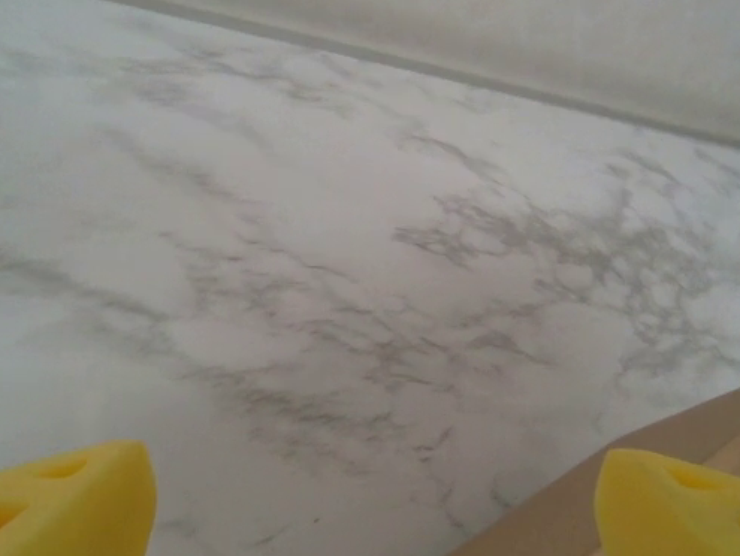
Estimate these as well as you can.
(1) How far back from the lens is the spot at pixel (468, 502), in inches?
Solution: 13.4 inches.
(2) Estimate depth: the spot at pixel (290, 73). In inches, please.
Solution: 17.5 inches.
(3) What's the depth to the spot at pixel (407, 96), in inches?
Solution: 19.1 inches.
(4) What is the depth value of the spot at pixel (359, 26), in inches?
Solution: 19.5 inches.
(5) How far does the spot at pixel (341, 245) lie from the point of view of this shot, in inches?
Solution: 15.4 inches.
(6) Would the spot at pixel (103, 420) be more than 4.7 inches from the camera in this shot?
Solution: Yes.
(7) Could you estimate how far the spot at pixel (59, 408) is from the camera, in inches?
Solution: 11.1 inches.
